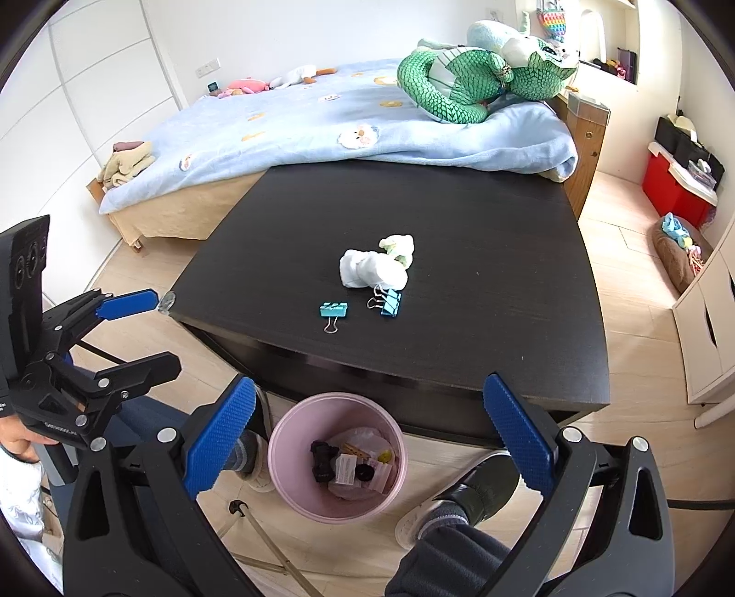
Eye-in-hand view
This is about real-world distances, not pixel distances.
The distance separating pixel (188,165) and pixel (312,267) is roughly 0.626 m.
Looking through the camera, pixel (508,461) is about 0.440 m away.
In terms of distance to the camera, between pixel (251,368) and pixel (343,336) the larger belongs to pixel (251,368).
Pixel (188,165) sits 0.625 m from the camera.
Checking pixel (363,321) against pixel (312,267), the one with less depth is pixel (363,321).
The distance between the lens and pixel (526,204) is 0.356 m.
